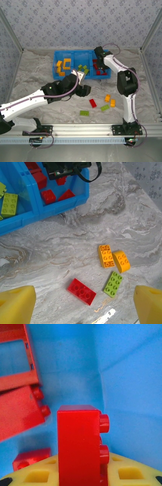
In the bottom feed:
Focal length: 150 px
Query: What's the distance to the red brick at (79,446) from the camera position, in centimeters? Tell me briefly.
Result: Looks like 6.4 centimetres.
Query: What's the distance to point (54,444) from the camera position, in centimeters? Tell me briefly.
Result: Looks like 14.8 centimetres.
Query: What's the distance to point (27,451) from the camera position, in centimeters? Tell me briefly.
Result: Looks like 14.4 centimetres.
Query: What's the distance to point (161,348) from the camera position, in centimeters? Tell me briefly.
Result: Looks like 6.6 centimetres.
Query: What's the distance to point (75,390) from the camera position, in centimeters? Tell me briefly.
Result: Looks like 14.9 centimetres.
Query: What's the distance to point (118,463) from the camera position, in centimeters? Tell me briefly.
Result: Looks like 7.5 centimetres.
